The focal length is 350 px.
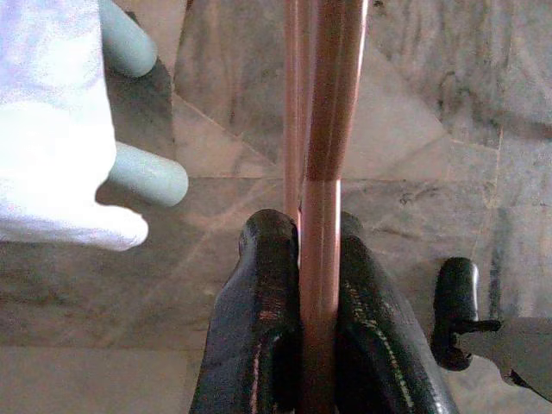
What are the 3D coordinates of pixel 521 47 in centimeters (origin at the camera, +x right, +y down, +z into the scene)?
(45.1, -29.8, 64.8)

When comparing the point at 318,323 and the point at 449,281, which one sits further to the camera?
the point at 449,281

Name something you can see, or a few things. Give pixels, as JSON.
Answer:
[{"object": "hanger", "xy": [323, 130]}]

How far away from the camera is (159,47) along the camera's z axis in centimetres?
64.0

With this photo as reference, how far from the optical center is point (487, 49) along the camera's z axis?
0.65 metres

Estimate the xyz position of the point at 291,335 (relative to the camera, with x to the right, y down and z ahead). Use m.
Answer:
(0.002, 0.021, 0.058)

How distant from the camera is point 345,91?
0.183ft

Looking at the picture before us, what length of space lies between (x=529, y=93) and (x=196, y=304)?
2.382 ft

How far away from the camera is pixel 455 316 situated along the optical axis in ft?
1.96

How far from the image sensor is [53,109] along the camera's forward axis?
0.690 ft

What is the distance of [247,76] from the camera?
64.0cm

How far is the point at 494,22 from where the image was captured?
0.65 meters

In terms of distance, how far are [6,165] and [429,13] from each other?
28.32 inches

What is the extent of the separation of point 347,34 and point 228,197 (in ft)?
1.93

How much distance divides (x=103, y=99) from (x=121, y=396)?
1.855 feet

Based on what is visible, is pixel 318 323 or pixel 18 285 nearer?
pixel 318 323

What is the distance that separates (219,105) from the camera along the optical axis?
0.64m
